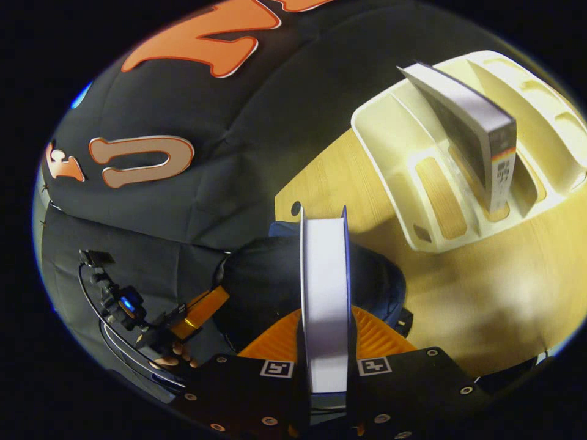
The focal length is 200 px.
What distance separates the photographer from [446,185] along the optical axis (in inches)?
10.64

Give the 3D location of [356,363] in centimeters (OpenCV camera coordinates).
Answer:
(2.4, 7.0, 5.9)

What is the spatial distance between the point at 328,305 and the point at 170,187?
67.1 cm

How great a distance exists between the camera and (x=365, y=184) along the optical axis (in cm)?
44.6

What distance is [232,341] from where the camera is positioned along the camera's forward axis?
0.258 meters

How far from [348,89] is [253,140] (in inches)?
11.45

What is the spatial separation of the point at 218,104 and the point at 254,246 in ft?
1.170

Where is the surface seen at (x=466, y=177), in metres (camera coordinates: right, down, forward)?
(0.299, -0.089, 0.236)

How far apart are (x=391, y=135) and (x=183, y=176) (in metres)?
0.601

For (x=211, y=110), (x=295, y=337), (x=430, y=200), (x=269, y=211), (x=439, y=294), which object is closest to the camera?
(x=295, y=337)

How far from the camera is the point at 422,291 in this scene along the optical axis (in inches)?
10.52

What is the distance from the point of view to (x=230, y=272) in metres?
0.287

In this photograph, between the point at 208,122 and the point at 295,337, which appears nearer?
the point at 295,337

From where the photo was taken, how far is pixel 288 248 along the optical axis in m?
0.322

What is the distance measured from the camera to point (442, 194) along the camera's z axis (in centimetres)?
27.6

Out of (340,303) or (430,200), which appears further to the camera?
(430,200)

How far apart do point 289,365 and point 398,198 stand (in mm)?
247

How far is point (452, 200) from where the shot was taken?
25.8 centimetres

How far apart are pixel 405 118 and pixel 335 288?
0.313m

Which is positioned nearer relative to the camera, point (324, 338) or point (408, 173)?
point (324, 338)

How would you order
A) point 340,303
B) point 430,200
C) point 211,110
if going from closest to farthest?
point 340,303 < point 430,200 < point 211,110

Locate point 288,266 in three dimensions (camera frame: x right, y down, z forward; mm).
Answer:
(-9, 87, 314)

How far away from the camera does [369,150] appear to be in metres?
0.252
